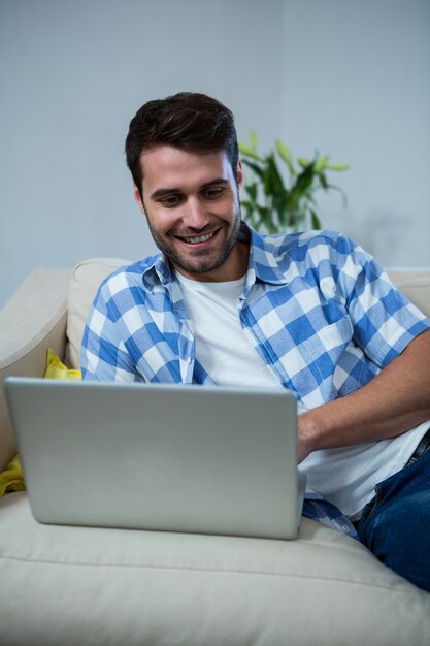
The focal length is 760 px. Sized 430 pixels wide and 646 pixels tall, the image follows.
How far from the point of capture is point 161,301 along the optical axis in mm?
1456

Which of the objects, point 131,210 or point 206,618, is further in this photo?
point 131,210

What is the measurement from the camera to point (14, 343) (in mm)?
1560

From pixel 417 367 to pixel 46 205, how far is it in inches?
81.4

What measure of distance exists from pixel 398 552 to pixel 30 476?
54 centimetres

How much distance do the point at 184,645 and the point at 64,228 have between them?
2254 mm

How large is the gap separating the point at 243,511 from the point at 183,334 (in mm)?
461

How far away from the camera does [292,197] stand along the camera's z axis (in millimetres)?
2848

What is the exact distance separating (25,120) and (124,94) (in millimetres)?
404

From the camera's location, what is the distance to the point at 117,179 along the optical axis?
3.08m

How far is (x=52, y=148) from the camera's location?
9.85ft

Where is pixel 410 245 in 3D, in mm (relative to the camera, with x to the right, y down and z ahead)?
(811, -322, 3137)

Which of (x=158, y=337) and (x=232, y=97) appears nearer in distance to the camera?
(x=158, y=337)

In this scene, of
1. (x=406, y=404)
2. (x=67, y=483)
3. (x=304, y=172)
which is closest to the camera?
(x=67, y=483)

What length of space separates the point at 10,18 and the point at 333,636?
8.57ft

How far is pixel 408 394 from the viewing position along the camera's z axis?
132 cm

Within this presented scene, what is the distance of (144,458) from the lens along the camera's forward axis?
3.30 feet

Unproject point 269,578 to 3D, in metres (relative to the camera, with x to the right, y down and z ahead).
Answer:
(0.08, 0.36, 1.07)

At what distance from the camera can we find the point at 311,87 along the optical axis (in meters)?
3.17

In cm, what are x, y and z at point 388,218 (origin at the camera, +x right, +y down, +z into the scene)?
(72, -43, 314)

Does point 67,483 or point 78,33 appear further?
point 78,33

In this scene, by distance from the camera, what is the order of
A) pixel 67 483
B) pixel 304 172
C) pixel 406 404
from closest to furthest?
pixel 67 483 → pixel 406 404 → pixel 304 172

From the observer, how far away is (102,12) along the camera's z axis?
2963 mm
